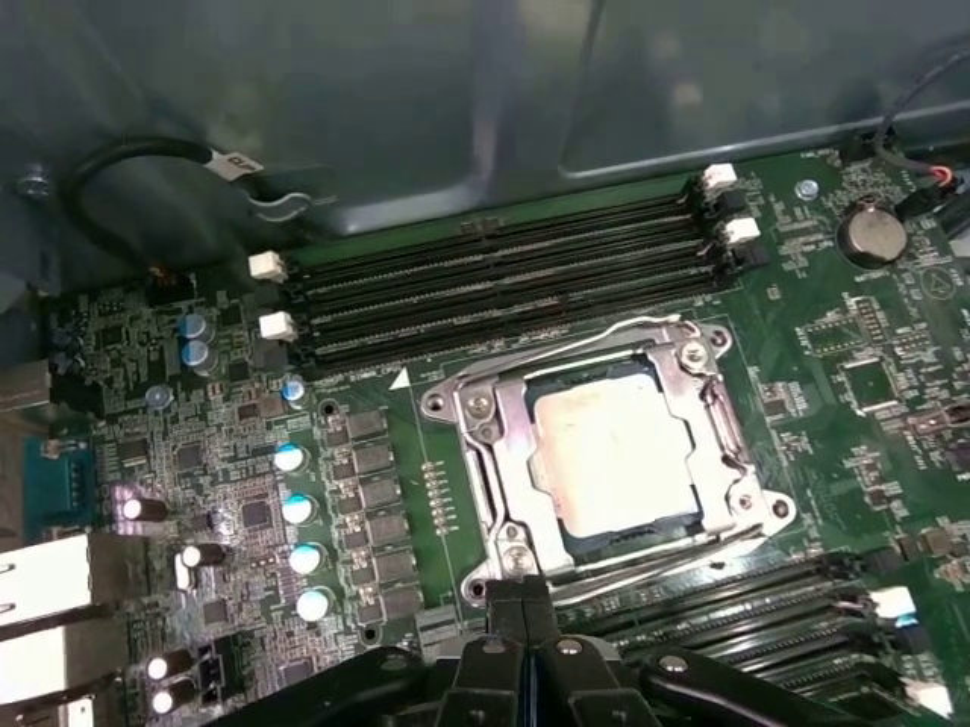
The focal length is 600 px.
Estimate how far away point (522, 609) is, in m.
0.14
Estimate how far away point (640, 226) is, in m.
0.21
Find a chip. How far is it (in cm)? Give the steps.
Pixel: (372, 458)
Endpoints: (354, 463), (391, 454)
Apparent size = √((391 - 354)² + (463 - 454)²) = 38 px
Actual size ≈ 1.1 cm
Distance = focal length × actual size / apparent size = 600 × 1.1 / 38 = 17.4 cm
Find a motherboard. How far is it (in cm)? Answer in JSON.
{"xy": [328, 473], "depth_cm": 17.9}
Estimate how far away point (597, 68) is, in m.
0.16
